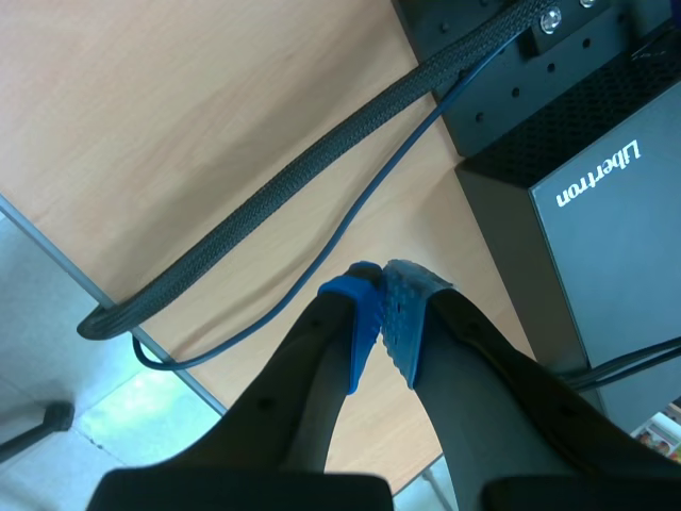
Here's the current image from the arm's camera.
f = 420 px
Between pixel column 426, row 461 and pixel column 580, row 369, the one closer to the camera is pixel column 580, row 369.
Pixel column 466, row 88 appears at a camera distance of 266 millimeters.
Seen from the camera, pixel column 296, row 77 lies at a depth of 241 millimeters.
